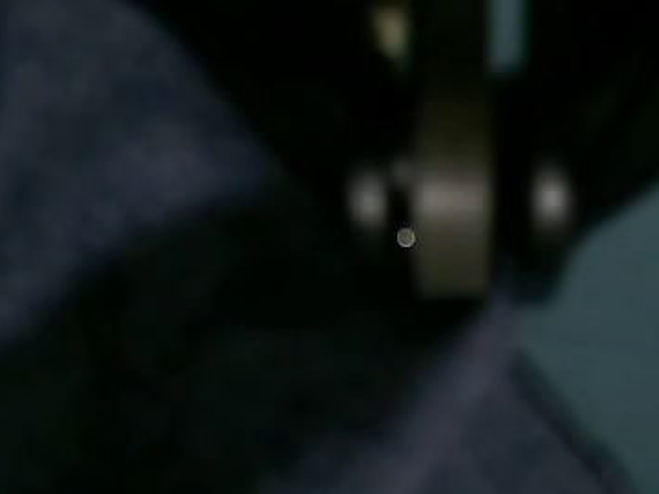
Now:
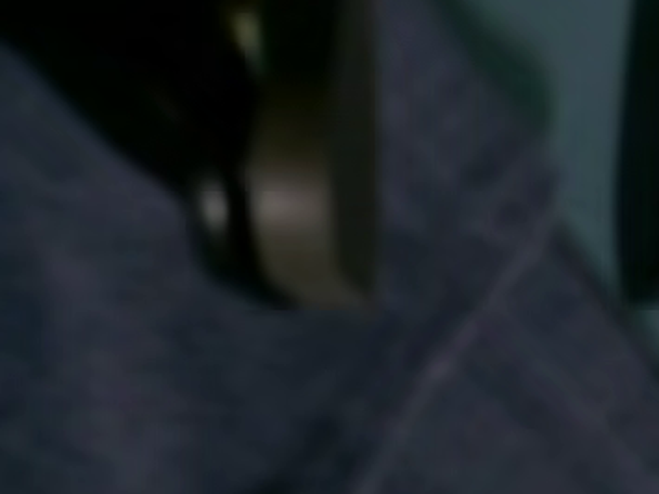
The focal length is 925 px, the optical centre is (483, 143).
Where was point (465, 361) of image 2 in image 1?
out of view
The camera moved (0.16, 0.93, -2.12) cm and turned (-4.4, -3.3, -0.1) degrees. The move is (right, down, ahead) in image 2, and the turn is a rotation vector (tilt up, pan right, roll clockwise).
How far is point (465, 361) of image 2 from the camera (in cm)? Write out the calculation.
Same point in image 1: out of view, so can't triangulate
Depth by eye ~ 21.0 cm
